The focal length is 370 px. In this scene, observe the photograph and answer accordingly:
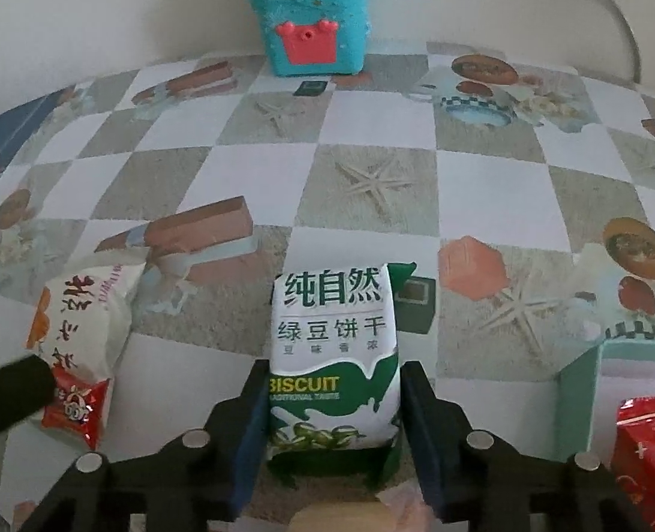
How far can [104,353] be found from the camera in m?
0.13

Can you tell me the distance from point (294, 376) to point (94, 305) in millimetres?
97

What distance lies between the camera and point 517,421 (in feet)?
0.37

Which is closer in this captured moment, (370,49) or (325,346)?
(325,346)

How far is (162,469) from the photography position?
0.218ft

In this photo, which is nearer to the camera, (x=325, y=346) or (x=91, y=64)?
(x=325, y=346)

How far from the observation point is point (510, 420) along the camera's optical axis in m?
0.12

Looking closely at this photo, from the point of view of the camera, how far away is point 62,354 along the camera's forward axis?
12.7 centimetres

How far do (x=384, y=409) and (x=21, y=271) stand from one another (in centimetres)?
23.2

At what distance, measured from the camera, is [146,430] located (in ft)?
0.41

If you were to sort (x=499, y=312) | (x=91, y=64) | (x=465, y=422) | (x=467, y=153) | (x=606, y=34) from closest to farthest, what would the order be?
1. (x=465, y=422)
2. (x=499, y=312)
3. (x=467, y=153)
4. (x=606, y=34)
5. (x=91, y=64)

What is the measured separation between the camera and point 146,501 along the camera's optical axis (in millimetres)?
60

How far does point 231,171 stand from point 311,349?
0.413 feet

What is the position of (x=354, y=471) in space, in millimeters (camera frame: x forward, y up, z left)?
(105, -65, -9)

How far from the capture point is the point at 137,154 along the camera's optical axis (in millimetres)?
221

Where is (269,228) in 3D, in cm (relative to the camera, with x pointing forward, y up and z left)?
(17.2, 1.8, 2.7)

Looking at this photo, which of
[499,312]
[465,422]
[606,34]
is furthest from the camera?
[606,34]

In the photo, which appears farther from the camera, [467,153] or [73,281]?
[467,153]

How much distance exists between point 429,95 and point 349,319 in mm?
180

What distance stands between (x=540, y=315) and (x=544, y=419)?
0.142ft

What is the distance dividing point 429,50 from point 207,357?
0.909 ft

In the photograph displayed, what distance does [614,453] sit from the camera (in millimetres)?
77

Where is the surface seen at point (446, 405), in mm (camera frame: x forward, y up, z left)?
(93, -38, -33)
